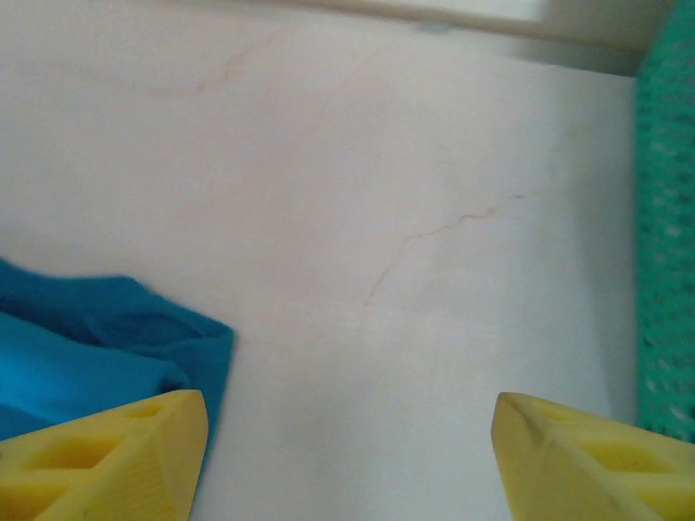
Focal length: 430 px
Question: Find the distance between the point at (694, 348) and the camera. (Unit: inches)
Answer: 7.1 inches

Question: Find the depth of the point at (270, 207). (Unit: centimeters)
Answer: 26.0 centimeters

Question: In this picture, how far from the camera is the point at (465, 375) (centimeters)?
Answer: 23.6 centimeters

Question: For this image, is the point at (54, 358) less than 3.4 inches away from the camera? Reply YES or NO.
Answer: NO

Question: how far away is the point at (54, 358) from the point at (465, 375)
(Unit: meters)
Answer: 0.215 meters

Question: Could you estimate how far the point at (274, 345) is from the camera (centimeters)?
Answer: 24.0 centimeters

